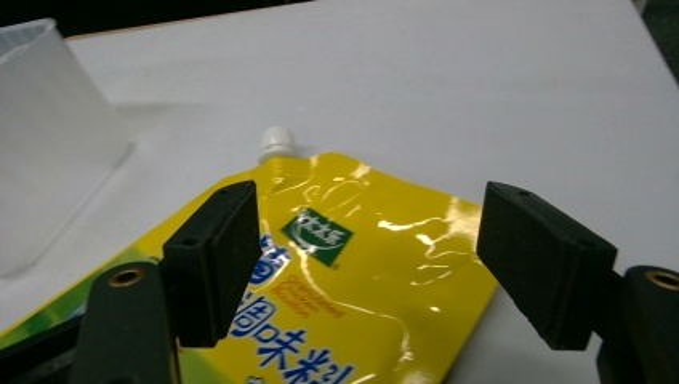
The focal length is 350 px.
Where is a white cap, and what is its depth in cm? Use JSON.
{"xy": [276, 136], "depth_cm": 20.7}
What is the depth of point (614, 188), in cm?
15.1
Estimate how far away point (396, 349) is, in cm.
12.2
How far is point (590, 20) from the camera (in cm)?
23.6
